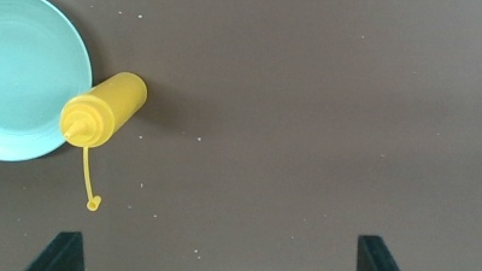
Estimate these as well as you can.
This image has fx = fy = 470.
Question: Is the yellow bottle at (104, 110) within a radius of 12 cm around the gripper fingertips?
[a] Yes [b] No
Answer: [b]

